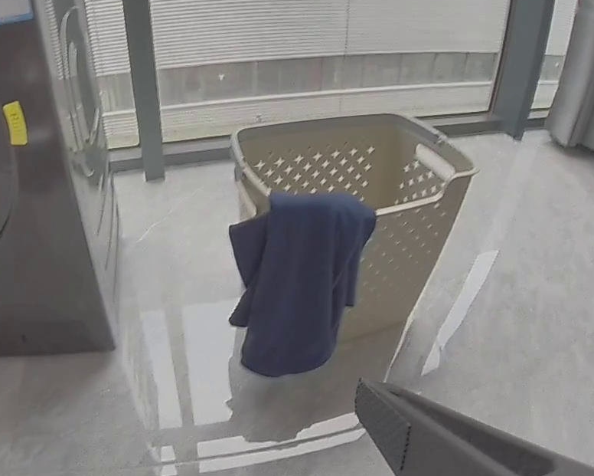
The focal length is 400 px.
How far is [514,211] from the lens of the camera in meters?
1.22

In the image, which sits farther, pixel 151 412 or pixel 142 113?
pixel 142 113

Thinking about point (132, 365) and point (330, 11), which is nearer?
point (132, 365)

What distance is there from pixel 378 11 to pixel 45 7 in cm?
121.0

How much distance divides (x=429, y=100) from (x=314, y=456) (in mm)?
1401

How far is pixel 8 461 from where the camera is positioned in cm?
48.7

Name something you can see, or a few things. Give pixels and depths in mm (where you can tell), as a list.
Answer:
- blue garment (290,280): 551 mm
- basket (359,187)

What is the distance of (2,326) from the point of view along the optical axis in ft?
1.83

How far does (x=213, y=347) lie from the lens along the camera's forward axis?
74.5cm

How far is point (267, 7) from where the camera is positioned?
1.11m

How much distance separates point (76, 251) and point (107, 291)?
13.9cm

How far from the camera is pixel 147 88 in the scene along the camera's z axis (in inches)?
38.74

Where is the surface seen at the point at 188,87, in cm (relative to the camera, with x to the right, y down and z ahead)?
(-32.8, -47.9, 117.7)

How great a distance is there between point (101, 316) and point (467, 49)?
1.61m

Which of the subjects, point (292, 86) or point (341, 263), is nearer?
point (341, 263)

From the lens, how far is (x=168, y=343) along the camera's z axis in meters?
0.73

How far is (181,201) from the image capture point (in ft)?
3.58

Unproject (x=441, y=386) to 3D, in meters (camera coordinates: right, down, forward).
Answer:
(0.273, 0.270, 0.740)
